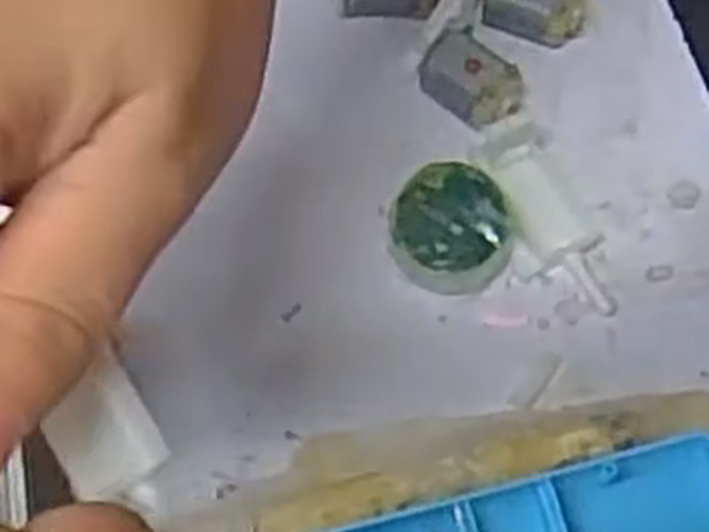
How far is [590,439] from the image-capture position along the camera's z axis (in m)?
0.302

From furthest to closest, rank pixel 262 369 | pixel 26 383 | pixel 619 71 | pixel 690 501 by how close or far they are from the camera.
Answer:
pixel 619 71 > pixel 262 369 > pixel 690 501 > pixel 26 383

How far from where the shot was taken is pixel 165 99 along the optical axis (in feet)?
0.615

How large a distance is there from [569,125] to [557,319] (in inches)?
2.41

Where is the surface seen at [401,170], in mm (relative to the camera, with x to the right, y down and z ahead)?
(14, -28, 375)

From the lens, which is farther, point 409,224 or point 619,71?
point 619,71

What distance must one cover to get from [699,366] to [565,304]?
0.038m

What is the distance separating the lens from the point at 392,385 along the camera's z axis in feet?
1.149

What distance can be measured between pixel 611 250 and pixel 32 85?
223 mm

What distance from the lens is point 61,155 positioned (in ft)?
0.607

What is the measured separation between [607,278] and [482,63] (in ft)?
0.229

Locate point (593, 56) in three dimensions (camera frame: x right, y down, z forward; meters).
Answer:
(0.071, -0.062, 0.386)

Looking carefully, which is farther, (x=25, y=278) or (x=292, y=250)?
(x=292, y=250)

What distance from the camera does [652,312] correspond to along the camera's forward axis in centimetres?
35.7

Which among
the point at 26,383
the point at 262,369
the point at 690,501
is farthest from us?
the point at 262,369

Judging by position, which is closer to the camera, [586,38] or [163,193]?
[163,193]

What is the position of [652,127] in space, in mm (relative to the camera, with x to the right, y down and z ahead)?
(87, -41, 381)

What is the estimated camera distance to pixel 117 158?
0.185 metres

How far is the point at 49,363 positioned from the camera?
177mm

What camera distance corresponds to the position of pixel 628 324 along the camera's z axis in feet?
1.169

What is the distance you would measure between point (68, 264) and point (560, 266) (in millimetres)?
205

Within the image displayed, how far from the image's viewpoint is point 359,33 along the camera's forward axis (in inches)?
15.53

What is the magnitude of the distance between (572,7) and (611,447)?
14.2 cm
